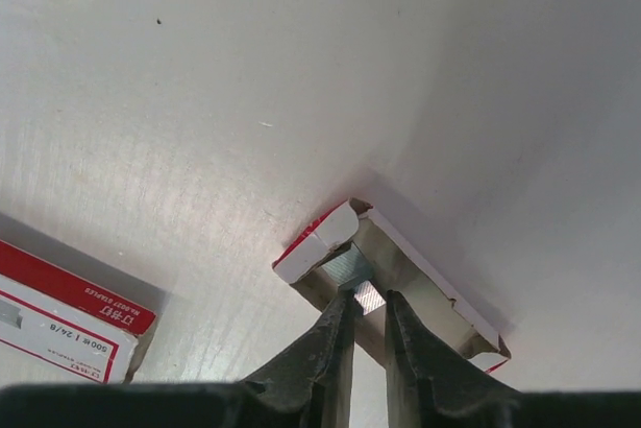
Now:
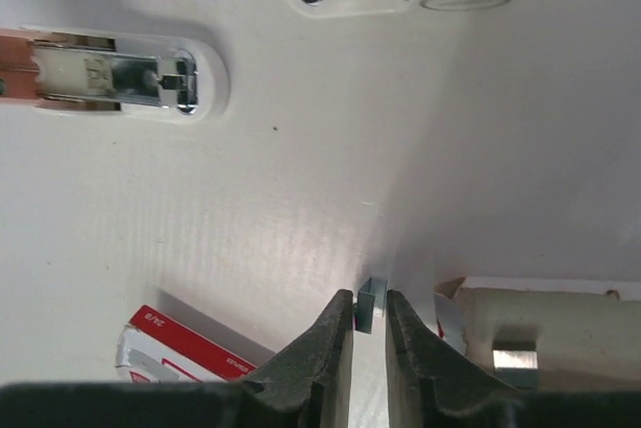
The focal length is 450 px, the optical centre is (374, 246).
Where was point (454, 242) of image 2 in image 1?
[355, 173]
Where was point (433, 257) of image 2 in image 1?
[331, 187]
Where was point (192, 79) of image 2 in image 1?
out of view
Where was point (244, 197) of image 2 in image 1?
[112, 101]
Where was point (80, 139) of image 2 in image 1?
out of view
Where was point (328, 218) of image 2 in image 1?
[219, 136]
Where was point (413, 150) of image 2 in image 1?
[321, 73]
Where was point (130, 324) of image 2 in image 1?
out of view
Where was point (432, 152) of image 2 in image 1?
[341, 78]
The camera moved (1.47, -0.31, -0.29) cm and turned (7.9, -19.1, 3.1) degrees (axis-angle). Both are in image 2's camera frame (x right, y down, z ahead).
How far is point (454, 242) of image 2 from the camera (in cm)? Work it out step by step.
Match in image 1: (355, 173)
Lens distortion: small
With the camera's turn undone = (355, 173) rotated by (-7.9, 19.1, -3.1) degrees = (506, 231)
Shift in x = 506 - 454 = 52 px
Pixels from centre = 506 - 374 = 132 px
Depth = (focal length * move right - pixels from centre * move ahead) / shift = (450 * 1.47 - 132 * (-0.29)) / 52 = (661.5 - (-38.28)) / 52 = 699.78 / 52 = 13.5 cm
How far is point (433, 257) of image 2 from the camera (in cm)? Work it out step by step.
Match in image 1: (331, 187)
Lens distortion: small
With the camera's turn undone = (331, 187) rotated by (-7.9, 19.1, -3.1) degrees = (482, 248)
Shift in x = 482 - 433 = 49 px
Pixels from centre = 482 - 374 = 108 px
Depth = (focal length * move right - pixels from centre * move ahead) / shift = (450 * 1.47 - 108 * (-0.29)) / 49 = (661.5 - (-31.32)) / 49 = 692.82 / 49 = 14.1 cm
